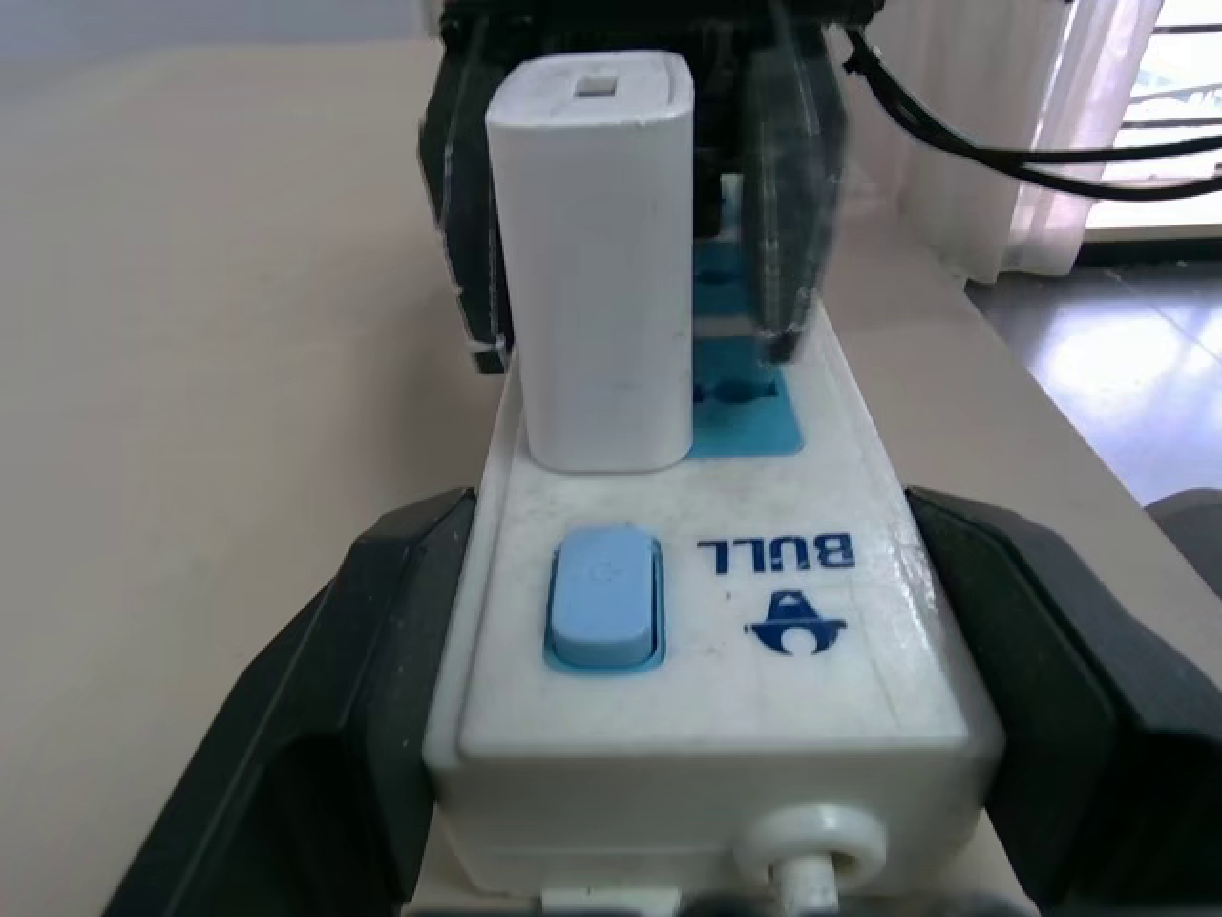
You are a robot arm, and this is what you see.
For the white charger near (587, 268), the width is 22 mm.
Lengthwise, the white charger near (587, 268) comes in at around 54 mm.
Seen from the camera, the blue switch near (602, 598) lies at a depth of 80 mm.
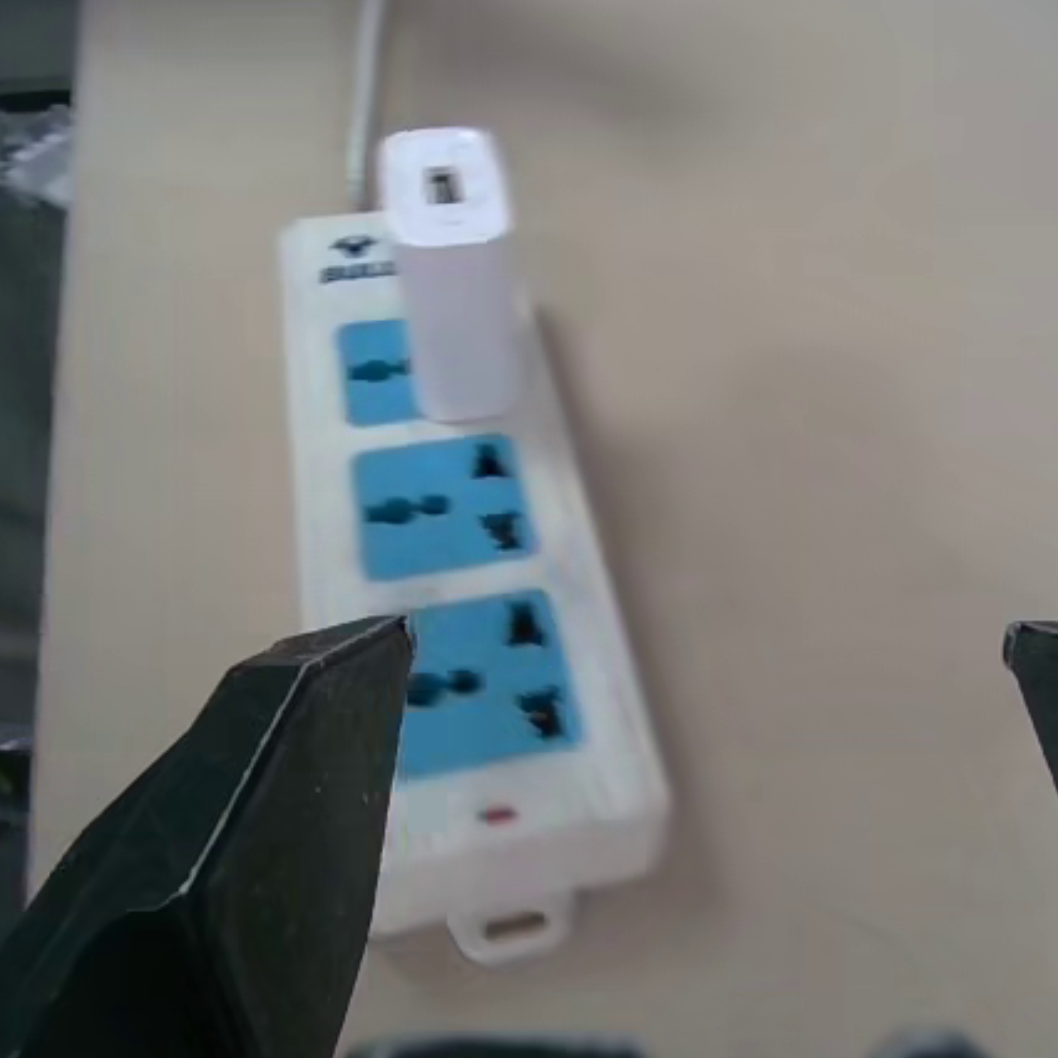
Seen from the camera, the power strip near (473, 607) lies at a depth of 188 mm.
